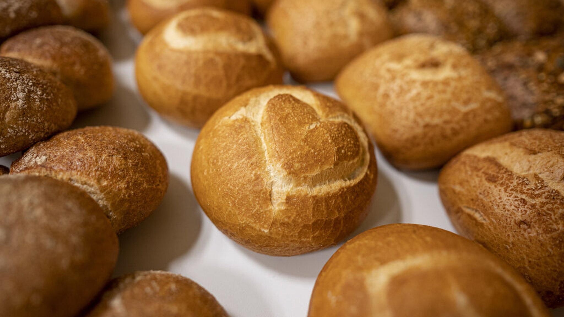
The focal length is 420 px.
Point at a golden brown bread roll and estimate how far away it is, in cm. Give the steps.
Pixel: (284, 170)
Endpoints: (193, 156), (375, 184)
Apparent size = √((375 - 193)² + (184 - 156)²) = 184 px
Actual size ≈ 9.2 cm
Depth = focal length × actual size / apparent size = 420 × 9.2 / 184 = 21.0 cm
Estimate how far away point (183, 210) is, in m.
0.247
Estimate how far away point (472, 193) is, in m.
0.230
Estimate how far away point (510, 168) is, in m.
0.225
